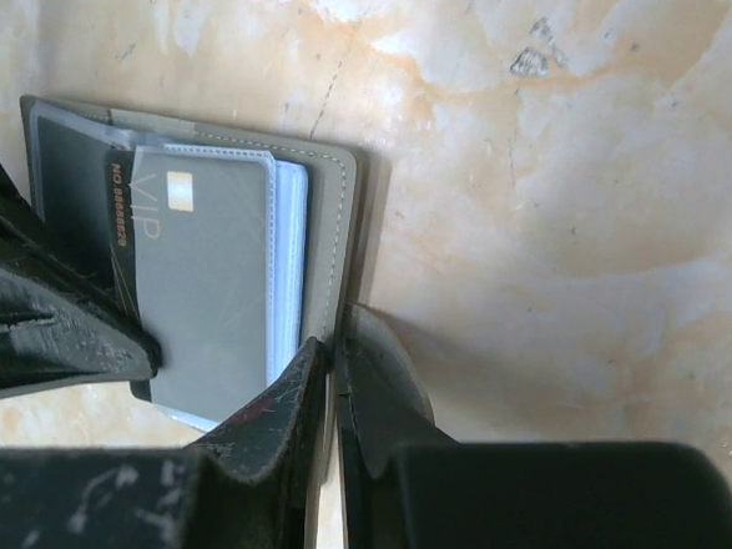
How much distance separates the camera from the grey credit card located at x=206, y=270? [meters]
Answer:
around 0.157m
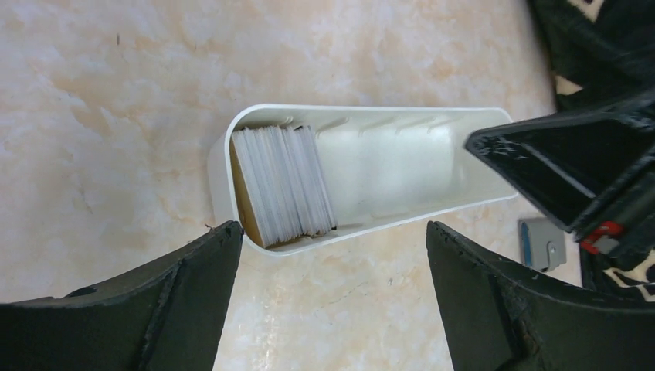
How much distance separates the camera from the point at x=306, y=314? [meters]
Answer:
around 0.310m
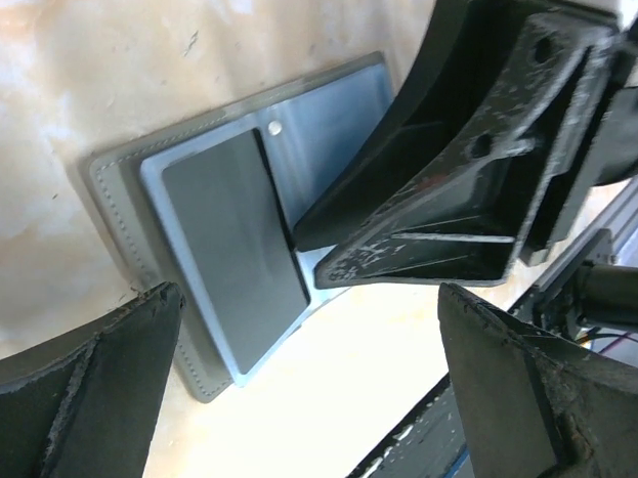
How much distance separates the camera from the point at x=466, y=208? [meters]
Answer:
around 0.175m
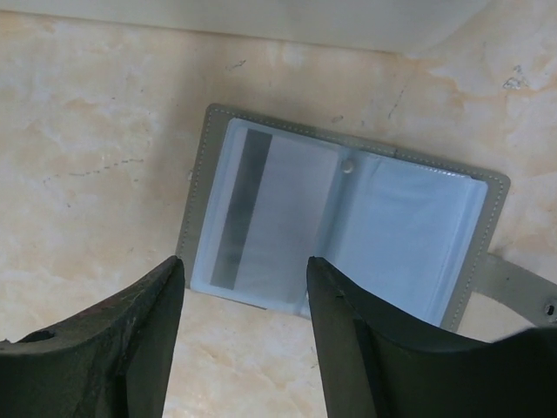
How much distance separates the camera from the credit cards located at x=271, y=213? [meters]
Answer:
around 0.209m
